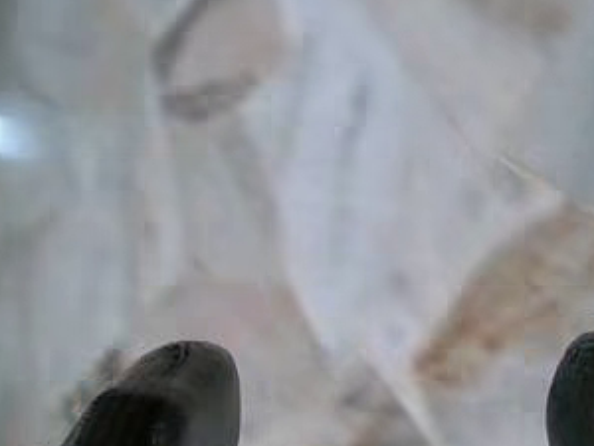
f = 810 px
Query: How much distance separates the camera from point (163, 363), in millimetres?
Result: Roughly 87 millimetres.
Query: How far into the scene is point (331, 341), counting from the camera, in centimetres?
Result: I'd estimate 105 centimetres.
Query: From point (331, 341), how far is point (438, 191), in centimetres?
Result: Straight line: 25 centimetres.
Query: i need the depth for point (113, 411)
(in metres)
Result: Close to 0.07 metres.
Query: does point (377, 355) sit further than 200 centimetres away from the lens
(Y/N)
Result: N
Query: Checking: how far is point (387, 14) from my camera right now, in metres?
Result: The depth is 1.05 metres.
